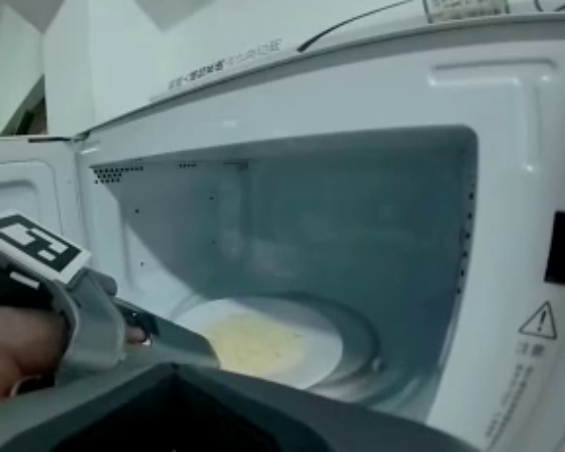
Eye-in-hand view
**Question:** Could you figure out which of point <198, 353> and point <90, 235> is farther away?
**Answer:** point <90, 235>

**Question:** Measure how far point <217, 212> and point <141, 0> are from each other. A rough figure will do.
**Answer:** 57 cm

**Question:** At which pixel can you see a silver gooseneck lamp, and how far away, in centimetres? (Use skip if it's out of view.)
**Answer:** skip

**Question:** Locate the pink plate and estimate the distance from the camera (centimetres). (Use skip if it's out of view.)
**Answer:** skip

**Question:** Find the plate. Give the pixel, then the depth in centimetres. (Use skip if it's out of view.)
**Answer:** <331, 339>, 26 cm

